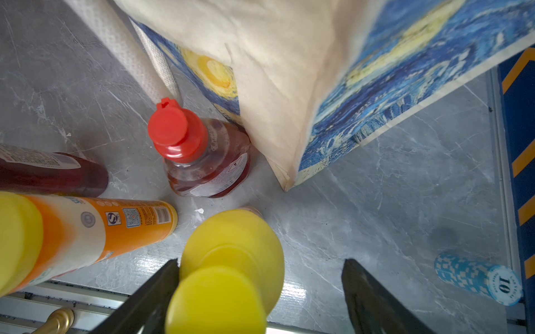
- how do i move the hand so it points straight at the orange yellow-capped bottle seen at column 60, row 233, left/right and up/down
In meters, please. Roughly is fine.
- Shift 0.12 meters left and 0.00 meters up.
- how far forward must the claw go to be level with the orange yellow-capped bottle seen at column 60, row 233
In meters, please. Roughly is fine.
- Around 0.02 meters forward.
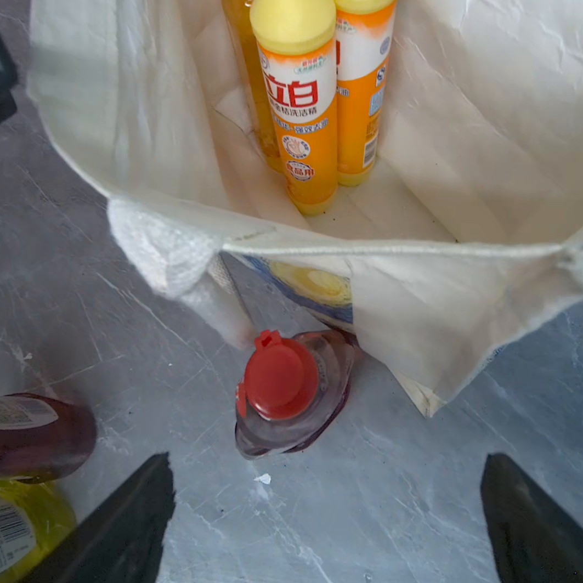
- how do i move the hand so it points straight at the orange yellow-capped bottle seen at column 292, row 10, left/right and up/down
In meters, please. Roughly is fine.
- Shift 0.02 meters left and 0.12 meters up.
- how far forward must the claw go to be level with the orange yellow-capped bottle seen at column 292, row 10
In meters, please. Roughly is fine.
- Around 0.19 meters forward.
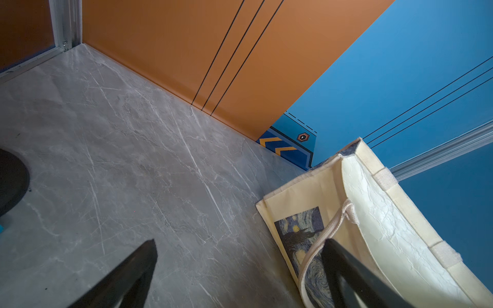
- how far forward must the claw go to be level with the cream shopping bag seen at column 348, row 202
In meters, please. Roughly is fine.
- Around 0.13 meters forward.
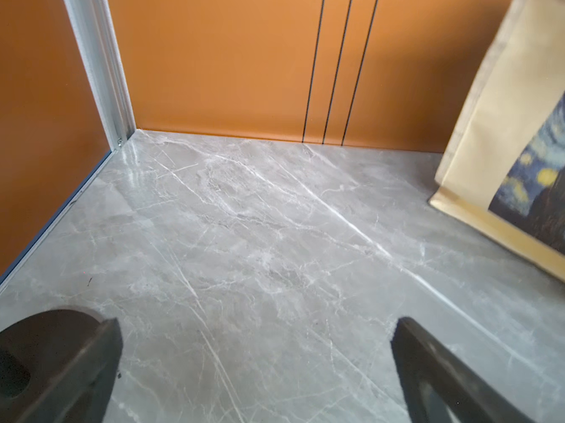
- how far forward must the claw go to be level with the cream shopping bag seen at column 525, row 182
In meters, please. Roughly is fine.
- Around 0.18 meters forward.
